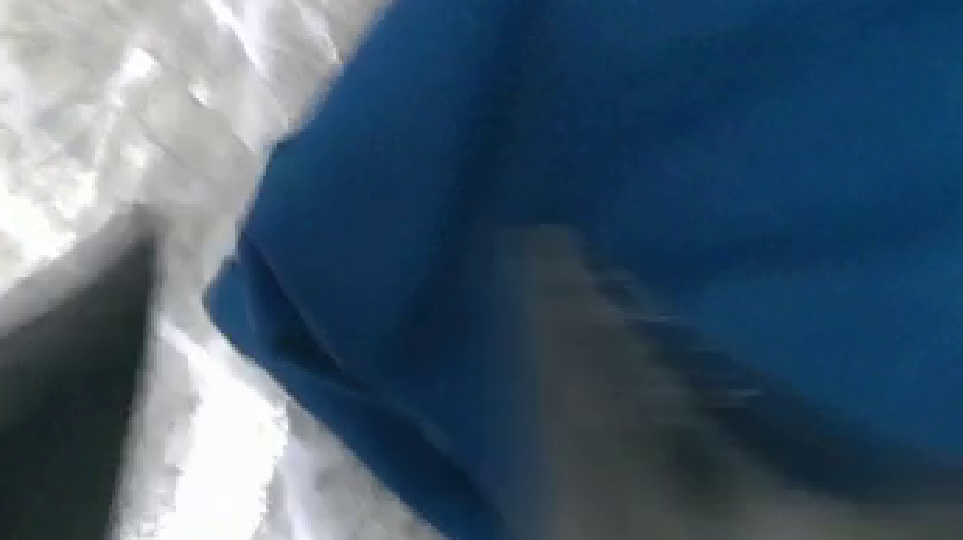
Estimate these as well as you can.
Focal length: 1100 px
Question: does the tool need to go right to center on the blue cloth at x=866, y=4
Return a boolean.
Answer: true

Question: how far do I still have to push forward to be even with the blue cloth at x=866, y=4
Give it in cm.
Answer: 6.1 cm from the fingertips.

